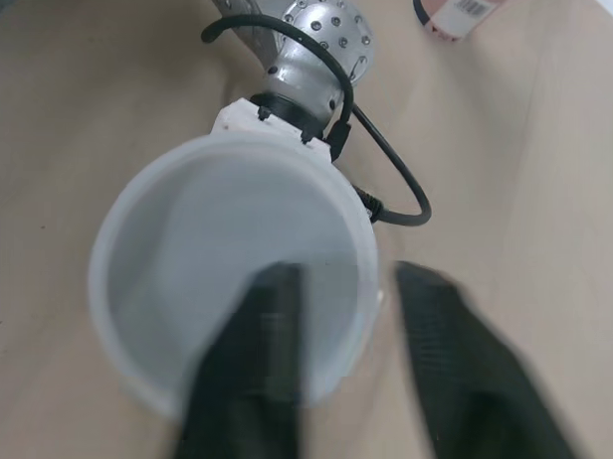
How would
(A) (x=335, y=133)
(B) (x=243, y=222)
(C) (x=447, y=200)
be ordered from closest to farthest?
(B) (x=243, y=222) → (A) (x=335, y=133) → (C) (x=447, y=200)

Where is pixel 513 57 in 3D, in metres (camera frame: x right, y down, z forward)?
(0.209, -0.174, 0.387)

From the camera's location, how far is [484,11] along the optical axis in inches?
12.68

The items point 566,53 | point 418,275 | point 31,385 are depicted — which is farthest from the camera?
point 566,53

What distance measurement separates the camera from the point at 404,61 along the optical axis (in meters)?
0.328

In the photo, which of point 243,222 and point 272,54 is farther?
point 272,54

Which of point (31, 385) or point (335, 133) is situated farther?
point (335, 133)

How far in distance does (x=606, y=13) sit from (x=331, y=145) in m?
0.493

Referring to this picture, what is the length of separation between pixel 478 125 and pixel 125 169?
288 millimetres

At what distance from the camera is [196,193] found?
0.329 ft

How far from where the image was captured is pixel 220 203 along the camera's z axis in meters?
0.102

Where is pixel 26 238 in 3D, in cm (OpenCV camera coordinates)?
(-14.0, 0.5, 19.3)

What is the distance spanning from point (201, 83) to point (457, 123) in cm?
21.3

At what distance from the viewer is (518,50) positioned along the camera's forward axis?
393 mm

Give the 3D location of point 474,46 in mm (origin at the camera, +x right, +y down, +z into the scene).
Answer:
(160, -175, 368)

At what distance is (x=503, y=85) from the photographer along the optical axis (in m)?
0.369

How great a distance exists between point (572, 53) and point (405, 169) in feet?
1.116

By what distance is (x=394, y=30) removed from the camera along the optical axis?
33.4 centimetres

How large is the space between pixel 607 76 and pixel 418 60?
0.278 meters

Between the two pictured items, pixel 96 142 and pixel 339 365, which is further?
pixel 96 142

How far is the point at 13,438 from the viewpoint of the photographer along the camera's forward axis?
0.560 ft

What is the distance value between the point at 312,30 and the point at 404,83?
0.141 meters

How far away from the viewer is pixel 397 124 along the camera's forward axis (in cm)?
30.7
